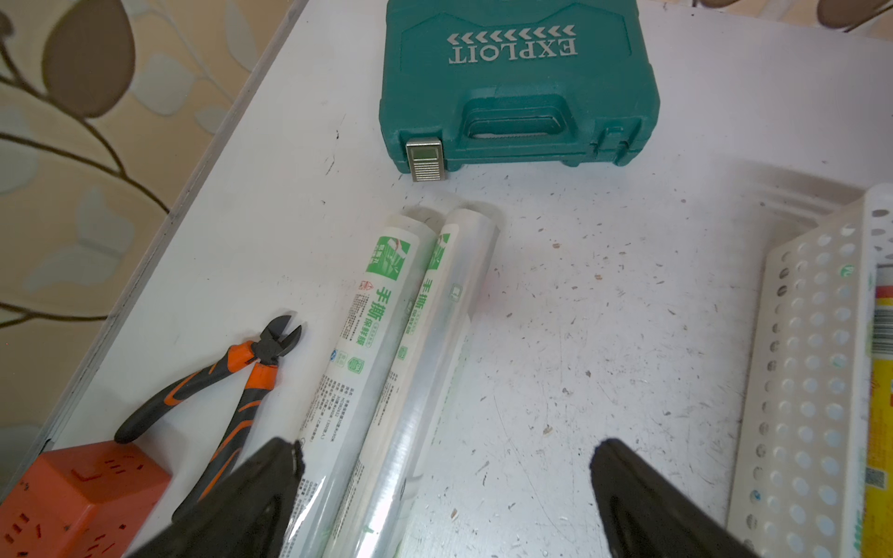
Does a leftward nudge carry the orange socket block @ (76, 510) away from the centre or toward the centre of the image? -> Away from the centre
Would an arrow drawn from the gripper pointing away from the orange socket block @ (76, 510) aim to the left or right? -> Right
